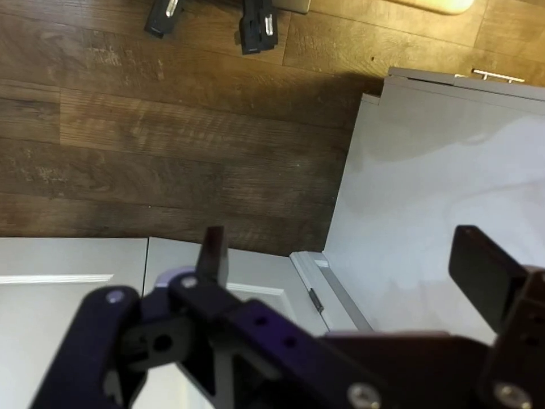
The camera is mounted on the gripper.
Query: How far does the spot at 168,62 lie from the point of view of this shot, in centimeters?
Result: 110.5 centimeters
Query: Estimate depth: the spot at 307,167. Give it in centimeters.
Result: 130.9 centimeters
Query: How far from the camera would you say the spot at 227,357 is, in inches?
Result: 3.7 inches
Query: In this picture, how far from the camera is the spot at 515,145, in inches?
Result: 27.9 inches
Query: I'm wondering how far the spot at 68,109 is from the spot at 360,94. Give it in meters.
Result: 0.825 meters
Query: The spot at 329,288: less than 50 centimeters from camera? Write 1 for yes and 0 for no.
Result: 0
